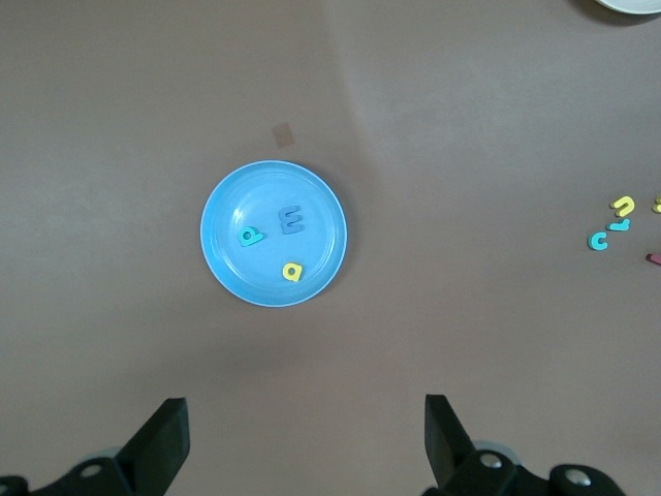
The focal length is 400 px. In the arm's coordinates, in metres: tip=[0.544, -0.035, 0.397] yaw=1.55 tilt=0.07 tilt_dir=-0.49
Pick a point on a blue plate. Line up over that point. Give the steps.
Blue plate: pixel (274, 222)
Going straight down, the gripper lands at: (336, 254)
Offset right in the image ≈ -0.085 m
Offset up in the image ≈ 0.044 m
Image right, in the arm's axes = (cos(yaw), sin(yaw)) = (cos(1.55), sin(1.55)) = (0.021, 1.000)
Image up, in the arm's axes = (-sin(yaw), cos(yaw)) = (-1.000, 0.021)
Move = offset right × image right + offset up × image up = -0.085 × (0.021, 1.000) + 0.044 × (-1.000, 0.021) = (-0.046, -0.084) m
Goal = tip + move = (0.544, -0.035) + (-0.046, -0.084) = (0.498, -0.119) m
Distance to move = √((-0.046)² + (-0.084)²) = 0.096 m
Lined up already (within 0.02 m)? 0.096 ≥ 0.02, so no
